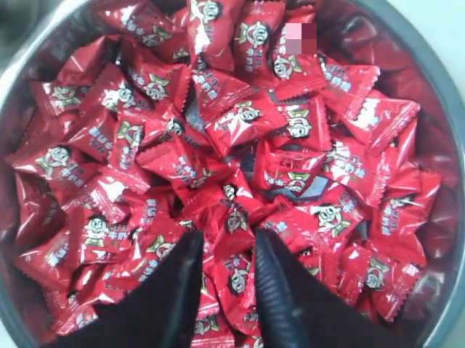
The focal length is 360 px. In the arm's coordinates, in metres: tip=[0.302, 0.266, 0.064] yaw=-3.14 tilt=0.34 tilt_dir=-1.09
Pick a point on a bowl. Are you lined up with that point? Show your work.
Bowl: at (365, 30)
Where the gripper would land: (247, 216)
Offset right in the image ≈ 0.053 m
Offset up in the image ≈ 0.089 m
Image right, in the arm's axes = (cos(yaw), sin(yaw)) = (cos(-3.14), sin(-3.14)) = (-1.000, -0.002)
Image up, in the arm's axes = (-sin(yaw), cos(yaw)) = (0.002, -1.000)
Move = offset right × image right + offset up × image up = 0.053 × (-1.000, -0.002) + 0.089 × (0.002, -1.000) = (-0.053, -0.089) m
New position = tip + move = (0.302, 0.266) + (-0.053, -0.089) = (0.249, 0.177) m
Distance to move = √((-0.053)² + (-0.089)²) = 0.104 m
Lined up (within 0.02 m)? 0.104 ≥ 0.02, so no
